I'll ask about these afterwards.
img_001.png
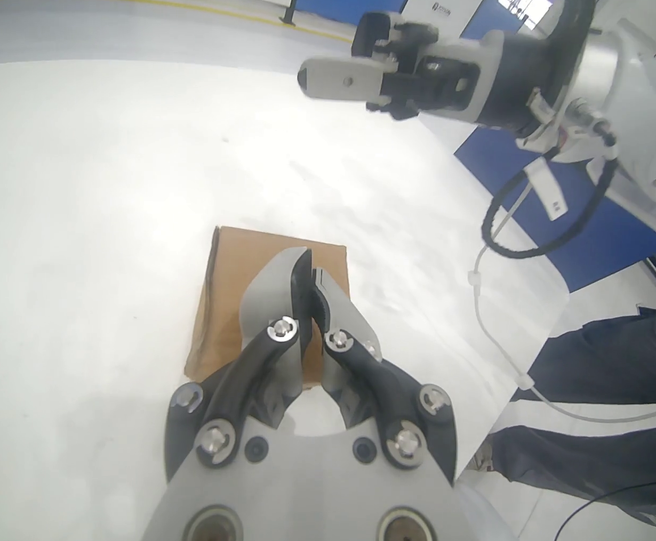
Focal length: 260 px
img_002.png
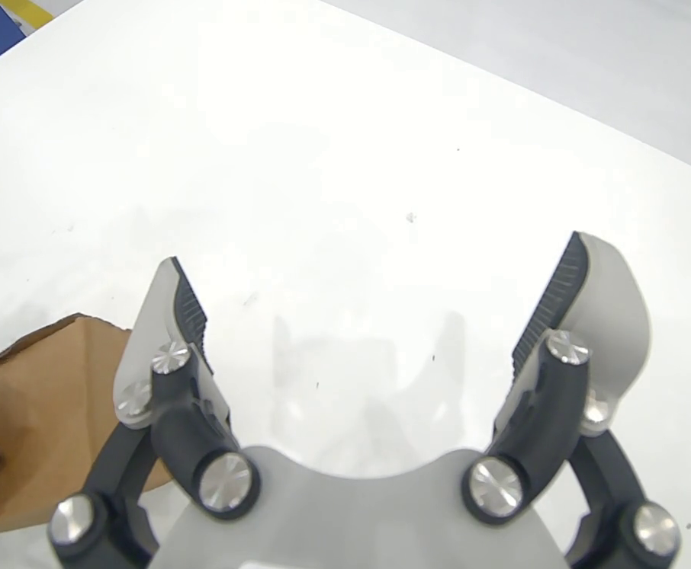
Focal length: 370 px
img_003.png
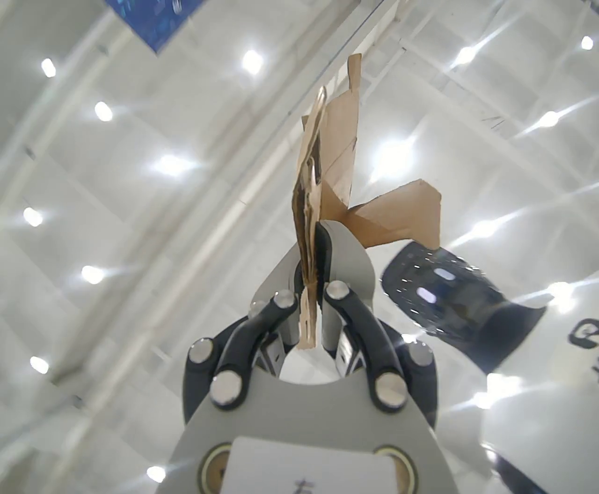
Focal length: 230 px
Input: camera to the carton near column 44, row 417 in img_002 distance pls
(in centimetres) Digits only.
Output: 17.2
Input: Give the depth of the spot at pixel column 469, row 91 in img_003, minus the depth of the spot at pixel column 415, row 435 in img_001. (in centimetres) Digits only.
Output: 434.8
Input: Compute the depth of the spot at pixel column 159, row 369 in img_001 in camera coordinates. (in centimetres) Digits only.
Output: 16.2
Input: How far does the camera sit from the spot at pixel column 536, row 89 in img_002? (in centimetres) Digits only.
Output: 115.1
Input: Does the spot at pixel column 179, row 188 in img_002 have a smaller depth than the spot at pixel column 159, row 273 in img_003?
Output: yes
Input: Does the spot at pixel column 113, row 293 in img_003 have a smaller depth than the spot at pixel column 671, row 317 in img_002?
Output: no
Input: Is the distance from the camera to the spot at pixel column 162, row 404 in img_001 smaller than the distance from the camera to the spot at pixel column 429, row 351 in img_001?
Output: yes
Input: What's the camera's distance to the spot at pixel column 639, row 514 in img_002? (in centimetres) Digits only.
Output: 6.6
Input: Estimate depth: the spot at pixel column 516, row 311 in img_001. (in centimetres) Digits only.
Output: 35.9
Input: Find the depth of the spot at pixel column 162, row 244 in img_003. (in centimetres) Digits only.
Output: 437.6
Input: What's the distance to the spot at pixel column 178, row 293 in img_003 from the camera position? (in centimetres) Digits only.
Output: 444.7
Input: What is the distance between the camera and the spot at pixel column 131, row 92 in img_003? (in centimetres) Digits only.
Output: 341.3
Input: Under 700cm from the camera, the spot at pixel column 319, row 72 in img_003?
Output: yes
